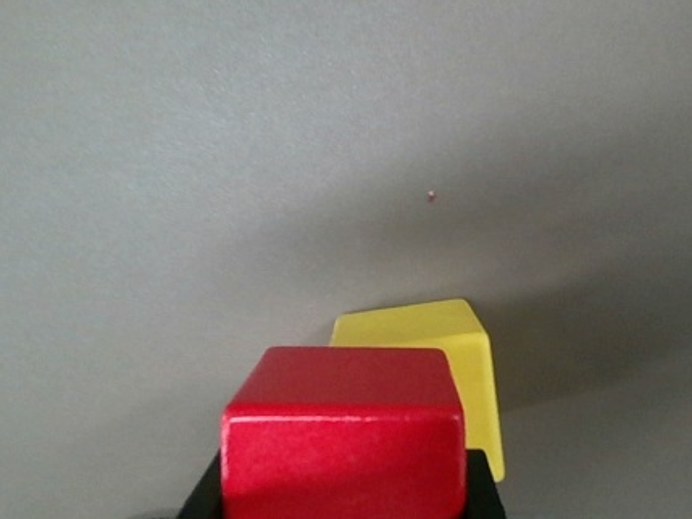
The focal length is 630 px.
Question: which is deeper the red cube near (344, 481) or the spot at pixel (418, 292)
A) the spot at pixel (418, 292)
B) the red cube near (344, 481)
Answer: A) the spot at pixel (418, 292)

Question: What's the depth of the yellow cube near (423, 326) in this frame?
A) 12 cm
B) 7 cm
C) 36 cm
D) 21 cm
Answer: D) 21 cm

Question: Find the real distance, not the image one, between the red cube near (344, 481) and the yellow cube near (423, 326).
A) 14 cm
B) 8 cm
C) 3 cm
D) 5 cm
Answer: B) 8 cm

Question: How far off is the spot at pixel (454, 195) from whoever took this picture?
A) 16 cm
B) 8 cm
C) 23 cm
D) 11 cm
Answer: C) 23 cm

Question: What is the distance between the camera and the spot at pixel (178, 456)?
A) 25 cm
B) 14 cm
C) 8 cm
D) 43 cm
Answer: A) 25 cm

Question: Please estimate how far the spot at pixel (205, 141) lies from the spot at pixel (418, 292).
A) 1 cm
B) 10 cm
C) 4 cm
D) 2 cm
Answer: B) 10 cm

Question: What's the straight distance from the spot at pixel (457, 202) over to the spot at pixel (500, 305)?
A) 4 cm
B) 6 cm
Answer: A) 4 cm

